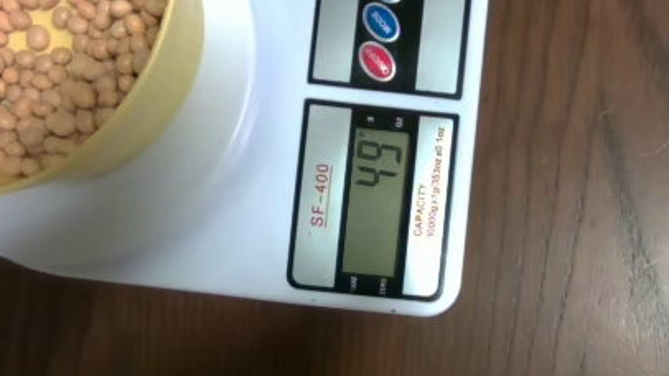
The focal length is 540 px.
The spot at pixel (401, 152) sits 20 centimetres from the camera.
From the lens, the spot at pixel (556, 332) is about 19 centimetres away.
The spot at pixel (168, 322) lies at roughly 22 centimetres from the camera.
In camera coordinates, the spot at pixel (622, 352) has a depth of 19 centimetres.
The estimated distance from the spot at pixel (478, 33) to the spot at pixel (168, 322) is 17 centimetres.
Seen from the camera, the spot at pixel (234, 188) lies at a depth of 20 centimetres.
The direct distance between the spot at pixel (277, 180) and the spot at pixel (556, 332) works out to 12 centimetres.
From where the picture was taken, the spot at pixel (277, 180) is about 20 centimetres away.
